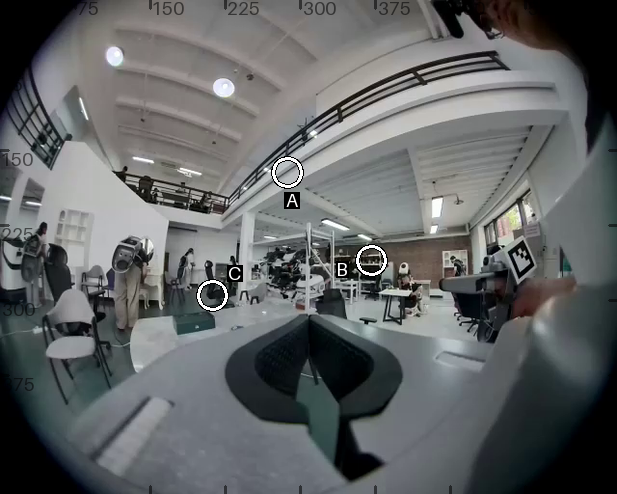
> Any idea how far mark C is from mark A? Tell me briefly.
Straight line: 10.0 feet.
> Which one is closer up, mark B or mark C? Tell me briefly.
Mark C is closer to the camera.
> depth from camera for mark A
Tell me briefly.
Around 7.7 feet.
